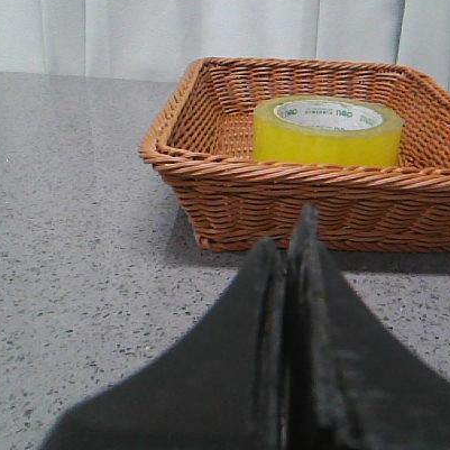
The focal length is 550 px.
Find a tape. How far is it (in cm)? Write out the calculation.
Location: (327, 130)
Endpoints: (254, 126), (401, 135)
Size in the image = sqrt((401 - 254)^2 + (135 - 126)^2) = 147 px
Physical size: about 10.4 cm
Depth = focal length * physical size / size in the image = 550 * 10.4 / 147 = 38.9 cm
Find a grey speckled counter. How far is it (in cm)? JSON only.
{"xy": [47, 283], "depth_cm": 29.5}
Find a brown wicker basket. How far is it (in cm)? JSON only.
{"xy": [349, 205], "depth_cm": 30.9}
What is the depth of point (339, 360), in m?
0.07
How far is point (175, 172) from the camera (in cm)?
28.6
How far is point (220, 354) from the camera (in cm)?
7.3
